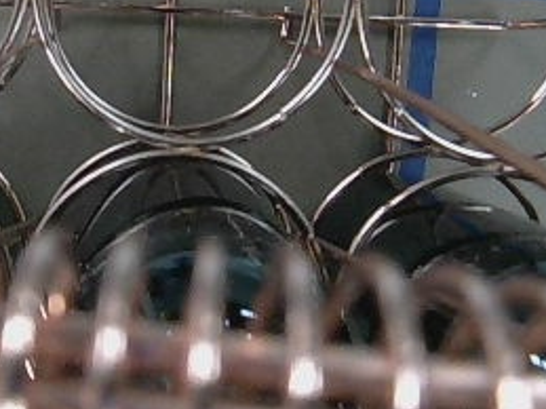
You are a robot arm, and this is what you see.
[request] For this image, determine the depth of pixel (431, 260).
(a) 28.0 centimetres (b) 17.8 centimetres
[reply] a
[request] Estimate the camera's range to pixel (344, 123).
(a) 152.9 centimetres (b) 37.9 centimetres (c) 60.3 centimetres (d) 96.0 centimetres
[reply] b
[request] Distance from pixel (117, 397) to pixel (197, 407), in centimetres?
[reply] 0.9 centimetres.
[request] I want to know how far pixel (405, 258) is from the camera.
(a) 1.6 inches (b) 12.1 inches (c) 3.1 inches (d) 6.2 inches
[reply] b
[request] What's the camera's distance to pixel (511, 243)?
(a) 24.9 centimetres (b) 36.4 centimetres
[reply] a
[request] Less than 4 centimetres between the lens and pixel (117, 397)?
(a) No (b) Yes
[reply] a
